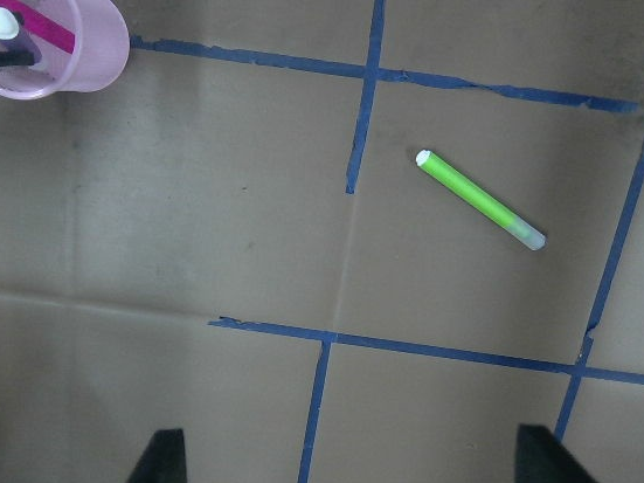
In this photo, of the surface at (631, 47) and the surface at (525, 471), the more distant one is the surface at (631, 47).
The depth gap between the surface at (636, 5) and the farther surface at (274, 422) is 111 mm.
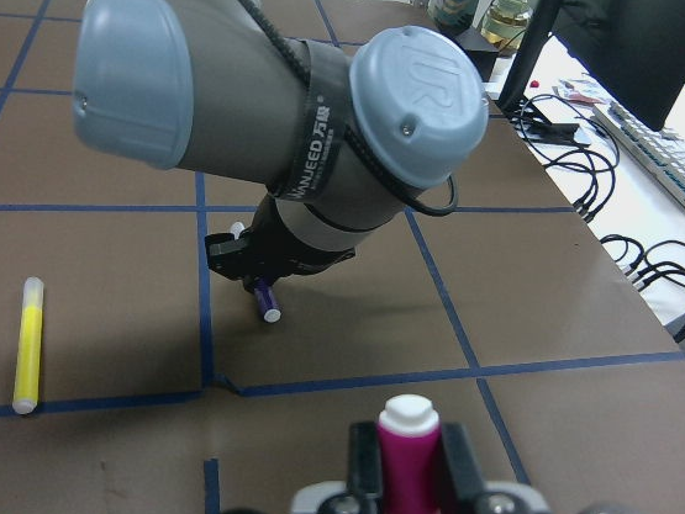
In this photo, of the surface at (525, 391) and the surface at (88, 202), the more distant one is the surface at (88, 202).
